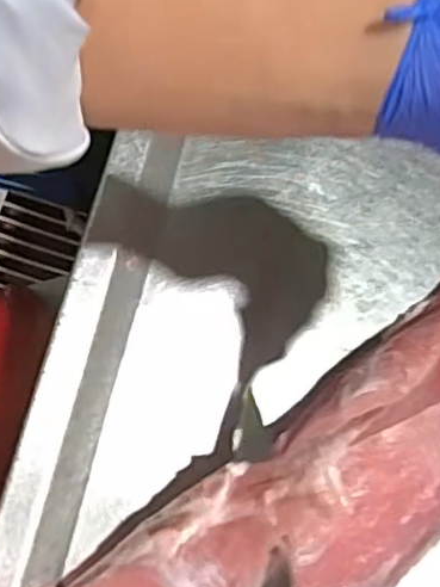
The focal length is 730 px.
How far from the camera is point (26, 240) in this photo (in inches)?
53.57

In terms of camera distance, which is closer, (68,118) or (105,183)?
(68,118)

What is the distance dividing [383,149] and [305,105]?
1.184 ft

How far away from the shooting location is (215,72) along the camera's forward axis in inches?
8.63

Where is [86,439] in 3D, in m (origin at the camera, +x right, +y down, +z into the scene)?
(-0.089, 0.092, 0.492)

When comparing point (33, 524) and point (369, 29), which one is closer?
point (369, 29)

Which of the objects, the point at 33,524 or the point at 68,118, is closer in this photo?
the point at 68,118

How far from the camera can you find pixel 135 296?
51.3 cm

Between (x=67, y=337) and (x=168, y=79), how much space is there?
29.3cm

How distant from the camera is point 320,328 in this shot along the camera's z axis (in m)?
0.55

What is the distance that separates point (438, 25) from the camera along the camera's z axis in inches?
8.08

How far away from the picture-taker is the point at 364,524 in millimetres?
452

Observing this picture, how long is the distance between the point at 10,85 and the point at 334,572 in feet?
1.12

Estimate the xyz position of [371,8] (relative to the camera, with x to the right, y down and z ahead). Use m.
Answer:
(0.044, -0.083, 0.208)

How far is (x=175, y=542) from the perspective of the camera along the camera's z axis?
0.44 metres

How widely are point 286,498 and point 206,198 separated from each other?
0.22m

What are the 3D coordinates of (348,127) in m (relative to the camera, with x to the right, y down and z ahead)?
(0.041, -0.054, 0.236)

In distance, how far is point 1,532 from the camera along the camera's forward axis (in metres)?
0.47

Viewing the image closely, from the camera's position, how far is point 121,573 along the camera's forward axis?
44.6 cm

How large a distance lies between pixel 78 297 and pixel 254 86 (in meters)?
0.30

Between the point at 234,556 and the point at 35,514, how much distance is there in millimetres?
127
